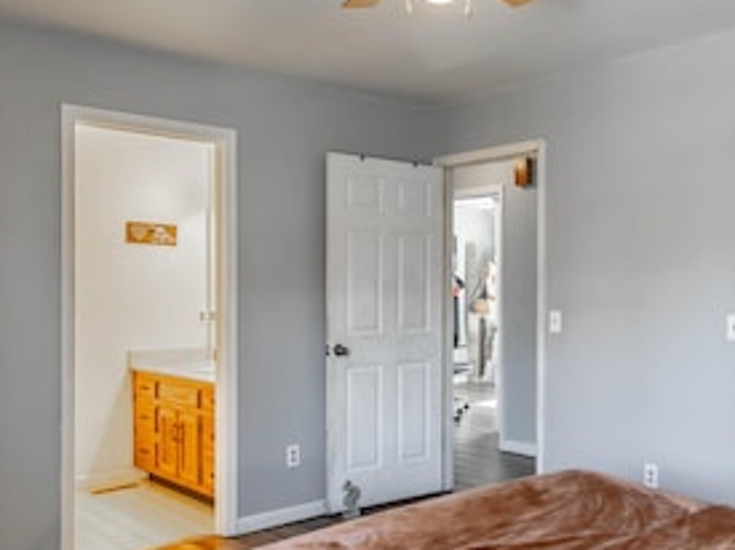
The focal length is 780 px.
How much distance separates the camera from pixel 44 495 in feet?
12.2

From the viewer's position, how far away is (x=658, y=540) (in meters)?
1.98

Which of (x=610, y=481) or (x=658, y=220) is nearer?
(x=610, y=481)

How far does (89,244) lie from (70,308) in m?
1.83

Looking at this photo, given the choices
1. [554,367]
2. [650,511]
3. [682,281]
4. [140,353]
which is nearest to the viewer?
[650,511]

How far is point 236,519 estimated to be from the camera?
4.19 metres

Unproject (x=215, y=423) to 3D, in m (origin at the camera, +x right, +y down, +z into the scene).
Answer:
(-0.83, 0.84, 4.51)

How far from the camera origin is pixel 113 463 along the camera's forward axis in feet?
18.0

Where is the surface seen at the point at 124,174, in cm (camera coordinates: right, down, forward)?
(-160, -66, 563)

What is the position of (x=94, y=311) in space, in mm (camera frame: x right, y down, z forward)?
(-1771, 257, 5511)

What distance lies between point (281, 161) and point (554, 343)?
180 cm

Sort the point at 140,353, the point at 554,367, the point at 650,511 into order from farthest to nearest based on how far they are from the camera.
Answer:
the point at 140,353 → the point at 554,367 → the point at 650,511

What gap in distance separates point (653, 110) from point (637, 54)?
294 millimetres

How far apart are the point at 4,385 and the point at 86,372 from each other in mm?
1850

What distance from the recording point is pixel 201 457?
4.78m

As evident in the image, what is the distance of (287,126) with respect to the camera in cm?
447

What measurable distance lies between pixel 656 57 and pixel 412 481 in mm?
2797

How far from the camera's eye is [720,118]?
3411 mm

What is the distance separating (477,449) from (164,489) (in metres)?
2.41

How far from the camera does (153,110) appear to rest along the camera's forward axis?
4041 millimetres

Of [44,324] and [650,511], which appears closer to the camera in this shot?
[650,511]

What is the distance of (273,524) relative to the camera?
4314mm

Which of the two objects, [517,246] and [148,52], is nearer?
[148,52]
